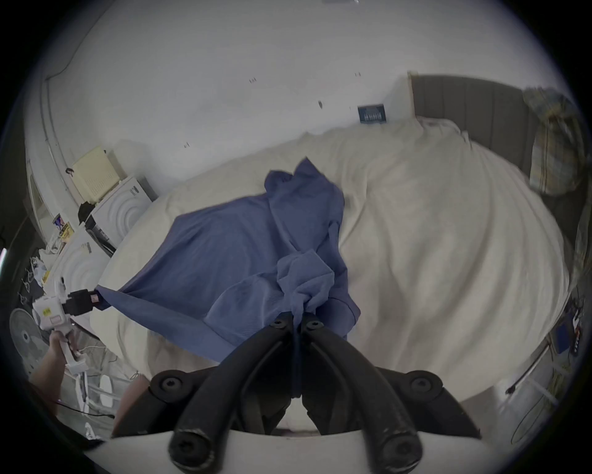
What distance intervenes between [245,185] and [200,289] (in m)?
0.408

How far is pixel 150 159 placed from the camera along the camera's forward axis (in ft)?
3.554

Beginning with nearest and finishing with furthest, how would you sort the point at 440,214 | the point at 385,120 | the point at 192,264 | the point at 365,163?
the point at 440,214
the point at 192,264
the point at 365,163
the point at 385,120

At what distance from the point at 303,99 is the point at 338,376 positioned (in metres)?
1.183

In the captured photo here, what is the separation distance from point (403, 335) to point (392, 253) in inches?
4.94

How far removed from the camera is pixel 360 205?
33.4 cm

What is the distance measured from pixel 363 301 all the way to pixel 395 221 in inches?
6.33

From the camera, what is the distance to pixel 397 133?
572 millimetres

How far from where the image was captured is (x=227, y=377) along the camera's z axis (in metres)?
0.048

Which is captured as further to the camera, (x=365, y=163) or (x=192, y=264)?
(x=365, y=163)

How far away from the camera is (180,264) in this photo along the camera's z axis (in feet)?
1.242

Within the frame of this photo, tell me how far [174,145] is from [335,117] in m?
1.192

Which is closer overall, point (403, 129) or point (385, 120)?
point (403, 129)

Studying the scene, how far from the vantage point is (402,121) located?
0.713 metres

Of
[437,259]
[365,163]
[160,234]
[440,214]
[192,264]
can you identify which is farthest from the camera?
[160,234]

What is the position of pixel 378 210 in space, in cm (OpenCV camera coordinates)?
(16.0, -5.2, 31.4)

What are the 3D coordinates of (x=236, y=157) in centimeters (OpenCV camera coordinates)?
(-42.0, -56.4, 112.0)

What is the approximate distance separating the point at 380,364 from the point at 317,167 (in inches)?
20.17

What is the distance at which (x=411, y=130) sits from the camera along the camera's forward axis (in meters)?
0.553

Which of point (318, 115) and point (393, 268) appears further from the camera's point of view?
point (318, 115)

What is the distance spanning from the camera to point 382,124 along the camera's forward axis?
756 millimetres

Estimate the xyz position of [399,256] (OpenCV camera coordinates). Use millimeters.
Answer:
(155, 29, 233)

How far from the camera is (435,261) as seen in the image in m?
0.202
